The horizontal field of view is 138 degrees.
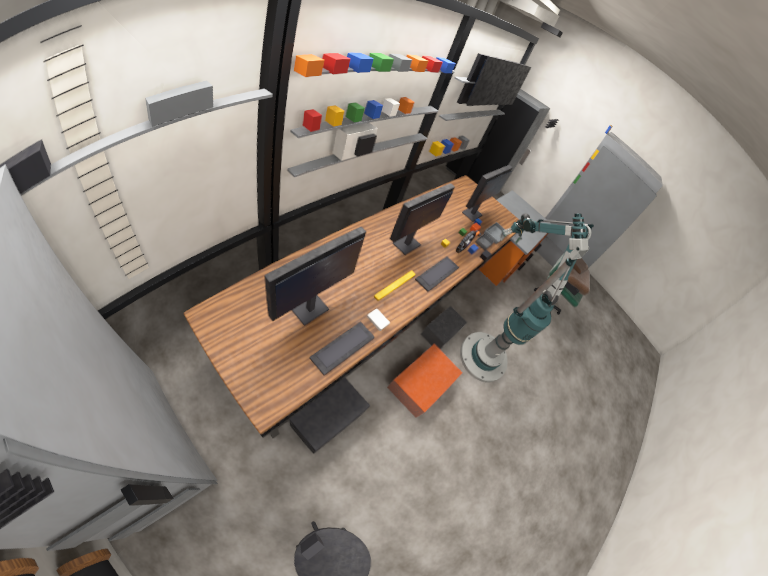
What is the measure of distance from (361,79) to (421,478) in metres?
3.152

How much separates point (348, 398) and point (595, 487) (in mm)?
3013

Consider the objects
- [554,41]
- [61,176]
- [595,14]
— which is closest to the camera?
[61,176]

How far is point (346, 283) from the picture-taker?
7.641ft

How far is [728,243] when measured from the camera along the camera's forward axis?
2.613 meters

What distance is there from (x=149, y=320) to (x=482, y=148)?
4.749 metres

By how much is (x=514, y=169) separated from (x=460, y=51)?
9.923 ft

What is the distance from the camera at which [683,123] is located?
8.193 feet

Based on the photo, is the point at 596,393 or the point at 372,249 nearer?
the point at 372,249

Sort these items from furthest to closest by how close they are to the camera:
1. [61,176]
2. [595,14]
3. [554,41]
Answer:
[554,41], [595,14], [61,176]

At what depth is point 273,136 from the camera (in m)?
1.815

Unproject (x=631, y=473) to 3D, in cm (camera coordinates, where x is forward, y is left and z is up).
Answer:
(271.8, -315.4, -236.4)

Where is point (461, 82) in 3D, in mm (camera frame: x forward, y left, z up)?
(2748, -795, 2109)

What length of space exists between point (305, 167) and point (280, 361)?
1351 millimetres

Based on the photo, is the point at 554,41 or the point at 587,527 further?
the point at 554,41

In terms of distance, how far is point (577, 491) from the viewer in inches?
98.40

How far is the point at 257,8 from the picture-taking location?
1.066 metres

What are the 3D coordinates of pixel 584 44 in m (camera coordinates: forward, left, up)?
(2.934, -2.819, 3.424)

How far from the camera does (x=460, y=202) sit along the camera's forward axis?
10.896 ft

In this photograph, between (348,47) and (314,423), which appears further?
(314,423)

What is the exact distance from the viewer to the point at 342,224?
12.351 feet

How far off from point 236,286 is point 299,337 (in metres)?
0.591

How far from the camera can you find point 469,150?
13.465 ft
